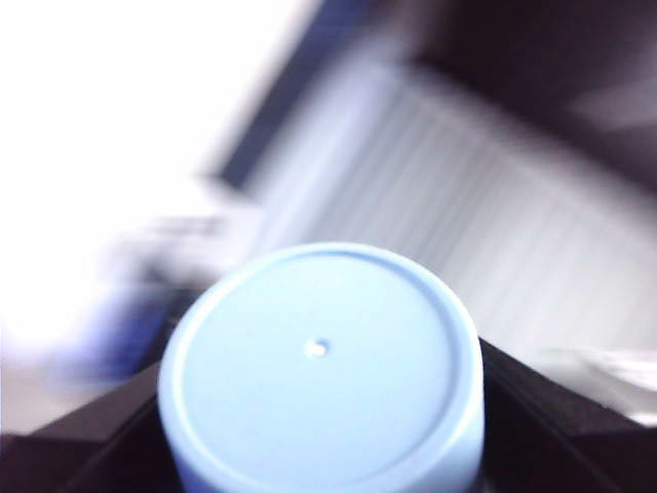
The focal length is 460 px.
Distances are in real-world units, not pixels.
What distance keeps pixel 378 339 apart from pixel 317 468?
0.99 inches

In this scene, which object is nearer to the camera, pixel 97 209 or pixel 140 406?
pixel 140 406

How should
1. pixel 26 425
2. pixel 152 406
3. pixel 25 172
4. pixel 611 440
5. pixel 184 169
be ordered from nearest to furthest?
pixel 611 440, pixel 152 406, pixel 26 425, pixel 25 172, pixel 184 169

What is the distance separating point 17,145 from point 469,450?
2.912ft

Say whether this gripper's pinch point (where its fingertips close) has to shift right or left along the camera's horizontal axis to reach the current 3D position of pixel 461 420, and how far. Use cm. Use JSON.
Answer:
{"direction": "right", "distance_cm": 2.0}

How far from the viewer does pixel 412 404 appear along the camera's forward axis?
7.8cm

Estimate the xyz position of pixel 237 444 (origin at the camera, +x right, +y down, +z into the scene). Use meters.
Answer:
(-0.016, 0.031, 0.074)

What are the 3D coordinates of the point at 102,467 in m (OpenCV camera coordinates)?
(-0.037, 0.035, 0.074)

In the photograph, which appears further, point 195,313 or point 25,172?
point 25,172

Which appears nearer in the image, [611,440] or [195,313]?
[611,440]

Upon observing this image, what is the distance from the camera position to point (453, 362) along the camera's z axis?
83 millimetres

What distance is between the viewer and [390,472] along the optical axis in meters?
0.069

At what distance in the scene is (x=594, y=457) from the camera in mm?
70

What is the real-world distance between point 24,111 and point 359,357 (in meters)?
0.834

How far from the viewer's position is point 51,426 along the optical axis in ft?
0.258

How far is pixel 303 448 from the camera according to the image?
2.89 inches

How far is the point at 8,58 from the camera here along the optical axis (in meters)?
0.648

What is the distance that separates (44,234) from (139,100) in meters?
0.339

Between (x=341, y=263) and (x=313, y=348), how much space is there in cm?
2.2

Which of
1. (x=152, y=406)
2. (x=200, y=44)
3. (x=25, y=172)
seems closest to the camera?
(x=152, y=406)

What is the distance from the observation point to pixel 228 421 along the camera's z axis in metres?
0.077

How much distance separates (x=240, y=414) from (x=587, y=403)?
6.3 centimetres

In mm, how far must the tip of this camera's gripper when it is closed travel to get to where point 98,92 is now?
859

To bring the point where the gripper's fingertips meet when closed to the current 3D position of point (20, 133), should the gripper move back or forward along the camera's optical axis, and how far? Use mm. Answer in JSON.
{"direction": "forward", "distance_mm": 610}

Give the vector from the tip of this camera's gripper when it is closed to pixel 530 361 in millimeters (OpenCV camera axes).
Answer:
(406, 212, 847)

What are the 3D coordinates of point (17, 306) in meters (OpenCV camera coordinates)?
(-0.690, 0.129, 1.016)

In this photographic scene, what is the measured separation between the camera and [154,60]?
0.880 meters
